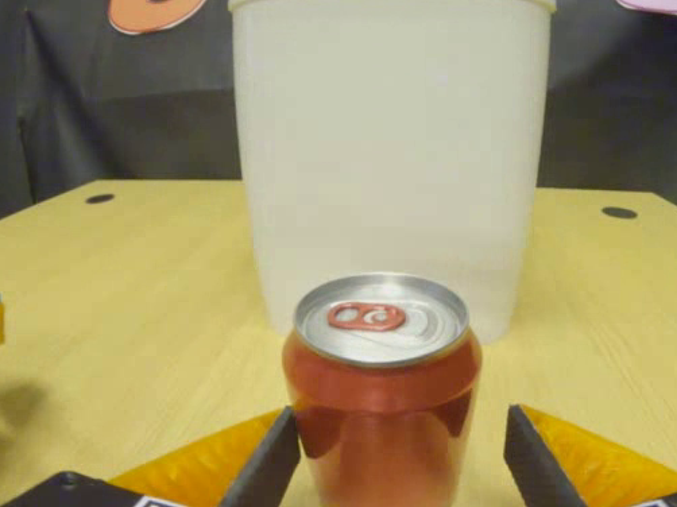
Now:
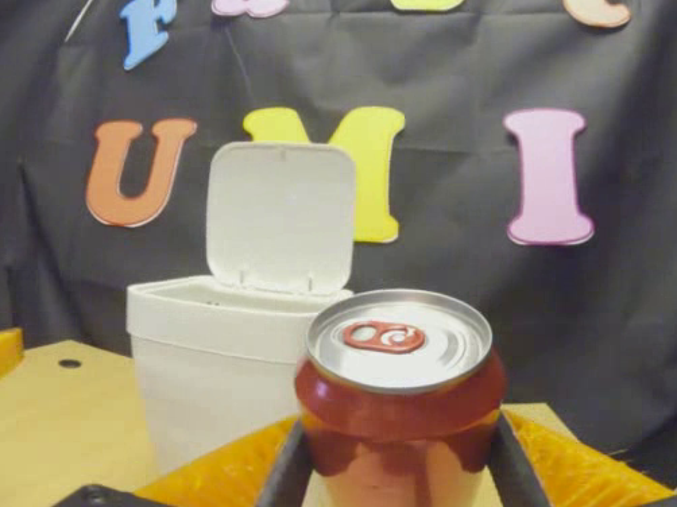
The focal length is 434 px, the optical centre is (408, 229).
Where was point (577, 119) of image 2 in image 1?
out of view
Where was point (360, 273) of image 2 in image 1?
hidden
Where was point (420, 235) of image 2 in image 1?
out of view
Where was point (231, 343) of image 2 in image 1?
out of view
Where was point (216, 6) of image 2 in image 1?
out of view
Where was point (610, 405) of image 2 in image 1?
out of view
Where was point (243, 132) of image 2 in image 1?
out of view
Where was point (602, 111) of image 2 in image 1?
out of view
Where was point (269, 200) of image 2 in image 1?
out of view
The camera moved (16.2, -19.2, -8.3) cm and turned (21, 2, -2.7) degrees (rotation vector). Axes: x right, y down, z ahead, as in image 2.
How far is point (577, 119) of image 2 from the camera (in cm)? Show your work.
Same point in image 1: out of view, so can't triangulate
Depth ≈ 79.6 cm
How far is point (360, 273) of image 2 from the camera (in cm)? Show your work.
Same point in image 1: hidden, so can't triangulate
Depth ≈ 84.5 cm
